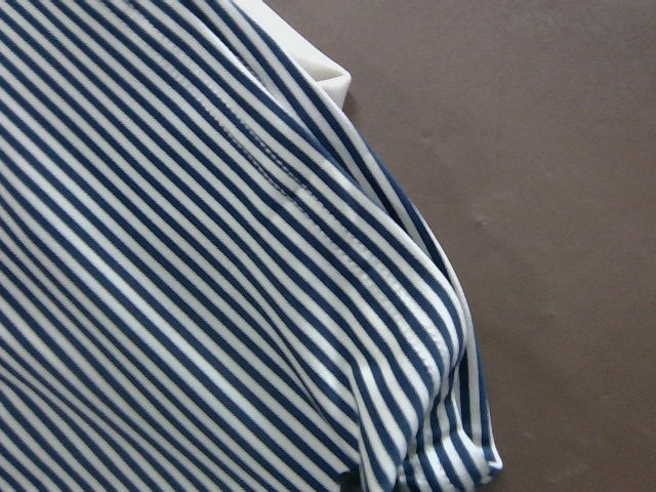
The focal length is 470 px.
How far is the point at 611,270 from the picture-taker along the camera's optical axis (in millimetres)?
168

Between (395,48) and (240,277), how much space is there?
0.339 ft

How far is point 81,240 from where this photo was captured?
0.170 meters

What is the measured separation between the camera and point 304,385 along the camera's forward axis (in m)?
0.159

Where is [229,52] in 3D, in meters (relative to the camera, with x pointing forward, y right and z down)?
(0.170, -0.036, -0.069)

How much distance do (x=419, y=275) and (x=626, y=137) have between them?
9.2 cm

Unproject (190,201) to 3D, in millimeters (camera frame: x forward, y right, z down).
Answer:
(170, -50, -15)

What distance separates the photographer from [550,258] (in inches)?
6.66

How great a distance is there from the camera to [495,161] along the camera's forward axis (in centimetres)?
17.3

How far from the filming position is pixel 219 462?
0.161 meters

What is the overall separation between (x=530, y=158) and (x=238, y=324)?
0.397 ft

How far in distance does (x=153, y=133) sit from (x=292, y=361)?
0.096 metres

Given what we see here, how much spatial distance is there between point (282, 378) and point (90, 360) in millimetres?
68

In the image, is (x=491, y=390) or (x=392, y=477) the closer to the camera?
(x=392, y=477)

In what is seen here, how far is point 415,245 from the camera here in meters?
0.159

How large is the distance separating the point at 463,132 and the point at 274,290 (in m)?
0.090

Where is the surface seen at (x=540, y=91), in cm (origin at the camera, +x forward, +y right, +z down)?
(17.4, 7.8, -5.6)

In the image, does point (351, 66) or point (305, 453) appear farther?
point (351, 66)

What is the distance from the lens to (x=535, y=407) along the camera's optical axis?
166 millimetres

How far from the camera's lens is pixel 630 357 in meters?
0.165

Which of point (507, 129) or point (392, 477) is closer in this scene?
point (392, 477)
